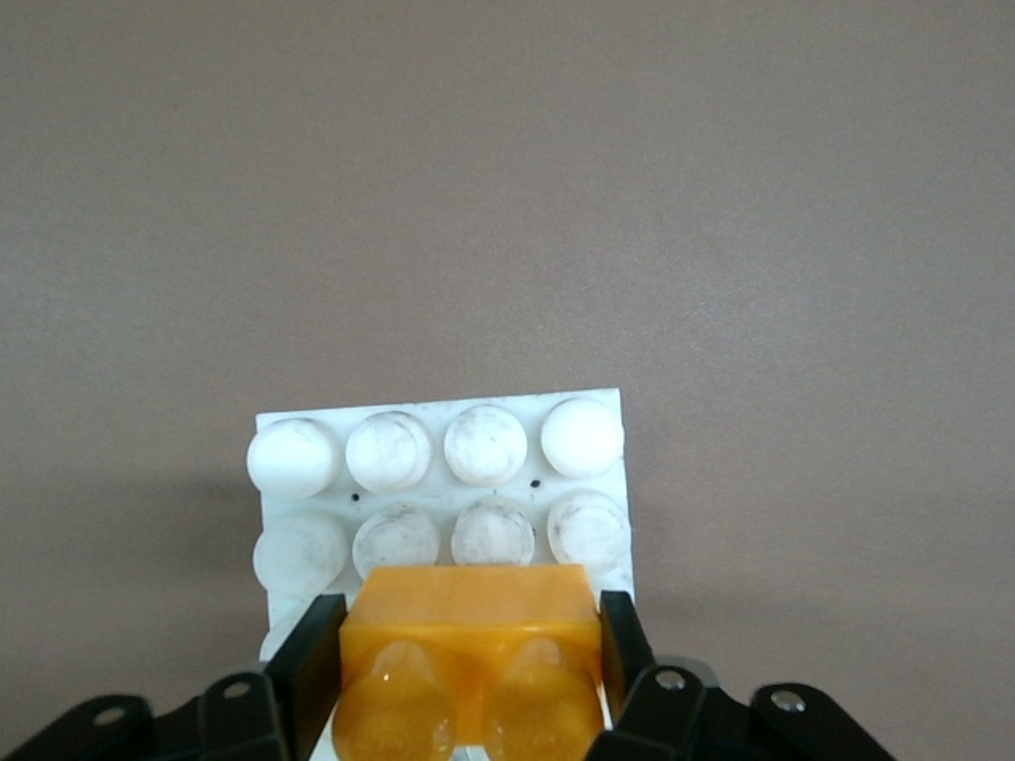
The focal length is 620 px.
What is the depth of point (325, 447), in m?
0.199
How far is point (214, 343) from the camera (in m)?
0.219
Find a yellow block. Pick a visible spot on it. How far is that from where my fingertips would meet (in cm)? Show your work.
Where the fingertips would meet: at (473, 619), depth ~ 16.4 cm
Yellow block: at (470, 660), depth ~ 13.8 cm
Forward = object depth - fingertip depth = 13.8 - 16.4 = -2.6 cm
Right of the fingertips ~ 0.1 cm
Down from the fingertips ~ -0.1 cm
Straight-line distance = sqrt(forward**2 + right**2 + down**2) = sqrt((-2.6)**2 + 0.1**2 + (-0.1)**2) = 2.6 cm
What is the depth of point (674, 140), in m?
0.225
